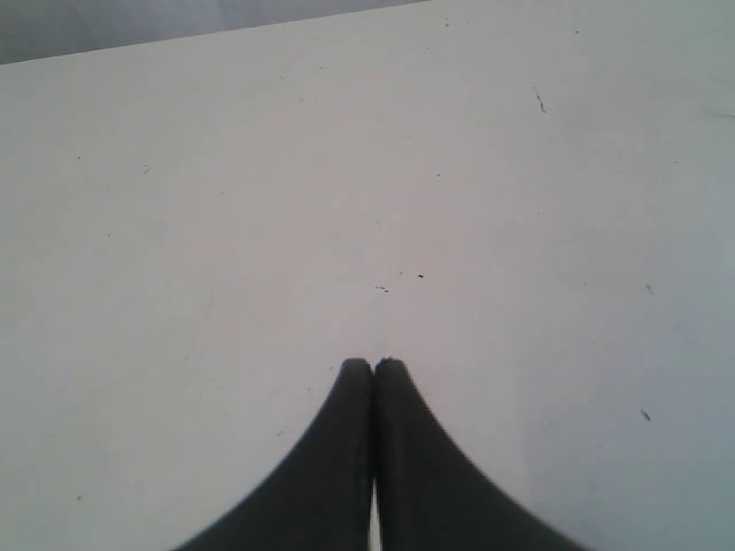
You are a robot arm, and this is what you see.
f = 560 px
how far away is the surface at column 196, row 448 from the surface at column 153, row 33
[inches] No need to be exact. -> 22
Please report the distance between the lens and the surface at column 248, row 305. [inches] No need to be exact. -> 13
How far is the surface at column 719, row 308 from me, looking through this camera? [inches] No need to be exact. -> 11
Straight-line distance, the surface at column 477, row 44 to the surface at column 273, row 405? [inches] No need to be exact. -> 16
